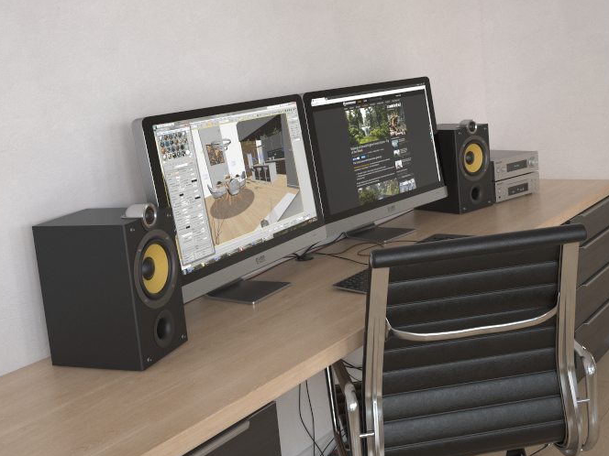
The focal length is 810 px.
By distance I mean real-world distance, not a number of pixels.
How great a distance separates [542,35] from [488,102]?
397 mm

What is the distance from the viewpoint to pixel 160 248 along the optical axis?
1850 millimetres

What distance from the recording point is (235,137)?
2.21 meters

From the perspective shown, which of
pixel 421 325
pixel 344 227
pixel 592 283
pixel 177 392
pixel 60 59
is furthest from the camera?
pixel 592 283

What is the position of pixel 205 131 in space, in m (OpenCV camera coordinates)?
(-0.26, -0.25, 2.11)

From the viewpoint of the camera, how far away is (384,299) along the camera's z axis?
67.3 inches

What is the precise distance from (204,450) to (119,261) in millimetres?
462

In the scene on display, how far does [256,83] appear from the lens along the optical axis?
97.7 inches

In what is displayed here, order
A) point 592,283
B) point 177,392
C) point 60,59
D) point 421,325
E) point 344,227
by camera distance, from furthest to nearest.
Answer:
point 592,283 > point 344,227 > point 60,59 > point 421,325 > point 177,392

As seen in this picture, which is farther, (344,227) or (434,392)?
(344,227)

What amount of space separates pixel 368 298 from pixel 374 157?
44.5 inches

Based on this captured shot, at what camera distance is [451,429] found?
186cm

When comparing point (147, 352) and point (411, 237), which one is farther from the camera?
point (411, 237)

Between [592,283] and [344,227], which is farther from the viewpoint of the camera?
[592,283]

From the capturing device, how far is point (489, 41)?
3.72m

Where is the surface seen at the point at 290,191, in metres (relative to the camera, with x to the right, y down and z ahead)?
(-0.04, -0.11, 2.42)

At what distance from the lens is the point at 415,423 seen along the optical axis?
1849 mm

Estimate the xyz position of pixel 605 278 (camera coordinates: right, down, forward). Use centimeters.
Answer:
(126, 21, 341)

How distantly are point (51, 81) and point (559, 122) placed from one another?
8.00ft

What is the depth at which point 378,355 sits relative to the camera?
1.78 m

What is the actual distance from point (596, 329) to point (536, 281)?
1732mm

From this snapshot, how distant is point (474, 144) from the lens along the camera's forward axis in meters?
3.11

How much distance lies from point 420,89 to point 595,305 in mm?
1166
